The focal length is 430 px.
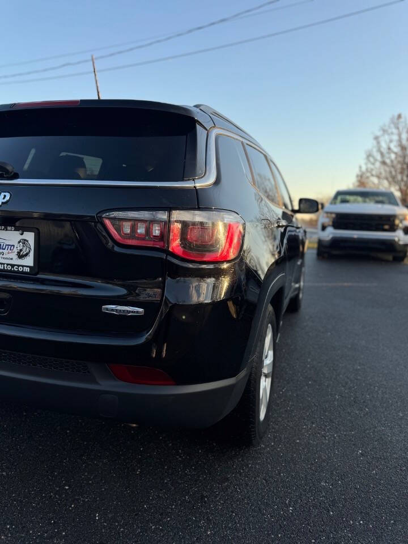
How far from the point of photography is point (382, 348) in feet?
13.6

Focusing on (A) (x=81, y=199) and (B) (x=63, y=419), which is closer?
(A) (x=81, y=199)

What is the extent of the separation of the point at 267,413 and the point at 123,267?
136cm

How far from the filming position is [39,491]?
196 cm

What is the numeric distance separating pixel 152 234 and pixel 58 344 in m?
0.59

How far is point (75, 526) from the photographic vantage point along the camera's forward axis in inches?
69.6

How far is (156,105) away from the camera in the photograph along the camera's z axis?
76.4 inches

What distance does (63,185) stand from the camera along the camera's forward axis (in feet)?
5.88

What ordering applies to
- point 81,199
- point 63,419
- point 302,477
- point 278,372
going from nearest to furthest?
point 81,199, point 302,477, point 63,419, point 278,372

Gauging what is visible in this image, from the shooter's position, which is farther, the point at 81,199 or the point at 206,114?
the point at 206,114

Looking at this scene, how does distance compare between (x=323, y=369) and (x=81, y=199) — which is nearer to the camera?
(x=81, y=199)

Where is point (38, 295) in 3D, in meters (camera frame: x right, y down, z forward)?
(-0.68, 0.10, 1.78)

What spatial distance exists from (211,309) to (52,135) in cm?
114

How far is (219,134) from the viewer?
87.0 inches

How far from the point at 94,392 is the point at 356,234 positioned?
9.58m

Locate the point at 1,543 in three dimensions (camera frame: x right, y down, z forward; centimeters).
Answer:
(-78, 105, 167)

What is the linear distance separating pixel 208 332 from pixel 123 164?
2.66 ft

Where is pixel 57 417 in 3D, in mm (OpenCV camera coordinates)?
(-875, 872, 2590)

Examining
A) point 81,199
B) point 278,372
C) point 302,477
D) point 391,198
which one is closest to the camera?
point 81,199

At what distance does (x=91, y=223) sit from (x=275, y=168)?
2.92 m

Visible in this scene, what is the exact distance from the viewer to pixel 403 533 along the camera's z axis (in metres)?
1.80

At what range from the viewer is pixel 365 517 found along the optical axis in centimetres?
189

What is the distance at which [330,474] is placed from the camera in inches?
85.8
